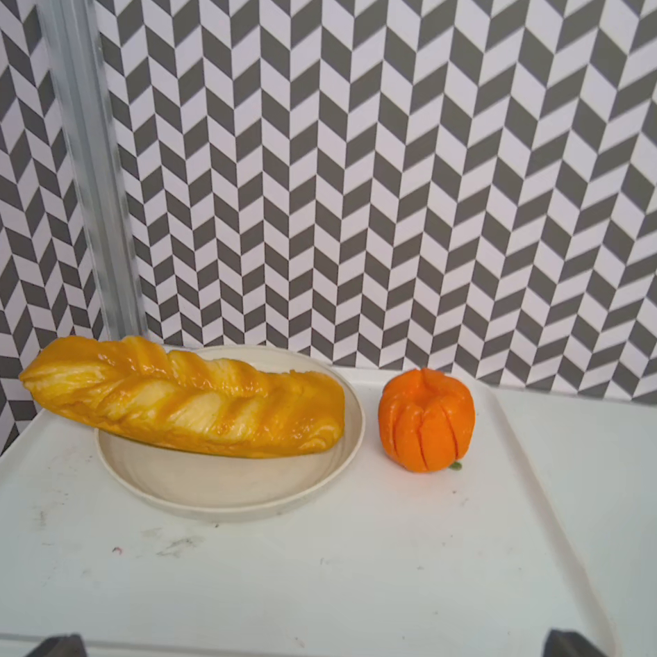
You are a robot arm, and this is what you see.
What would the bread loaf at 187,405 measure tip to tip? In centimeters, please.

23.0 cm.

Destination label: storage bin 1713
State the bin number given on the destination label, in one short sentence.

The bin number is 1713.

Would you mind estimating how wide the bread loaf at 187,405 is? In centimeters, please.

7.5 cm.

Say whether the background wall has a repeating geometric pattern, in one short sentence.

Yes, the background wall has a repeating geometric pattern.

How far does the camera sit from the pale plate at 225,492? In centimeters, please.

32.0 cm.

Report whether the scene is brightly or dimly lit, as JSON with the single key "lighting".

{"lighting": "bright"}

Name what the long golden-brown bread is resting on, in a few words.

A round, pale plate

